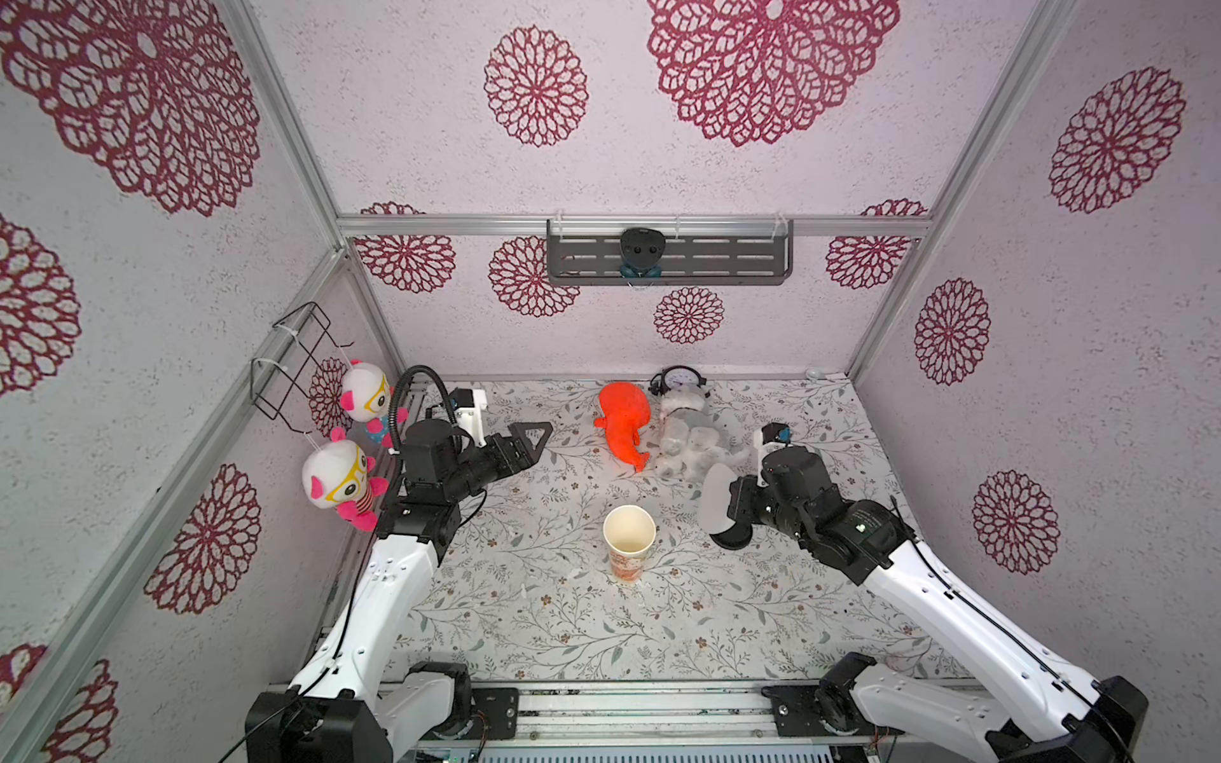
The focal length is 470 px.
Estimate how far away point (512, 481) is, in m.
1.04
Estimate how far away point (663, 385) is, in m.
1.19
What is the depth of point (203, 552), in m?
0.66
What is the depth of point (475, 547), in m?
0.94
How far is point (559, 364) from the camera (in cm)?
125.8
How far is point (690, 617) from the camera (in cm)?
85.7
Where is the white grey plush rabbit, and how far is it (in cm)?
(691, 446), 96.9 cm
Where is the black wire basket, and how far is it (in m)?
(283, 379), 0.769 m
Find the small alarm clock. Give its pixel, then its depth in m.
(671, 376), 1.216 m
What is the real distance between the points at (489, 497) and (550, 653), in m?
0.35
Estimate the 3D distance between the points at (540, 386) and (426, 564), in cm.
73.6
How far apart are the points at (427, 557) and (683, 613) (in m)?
0.51
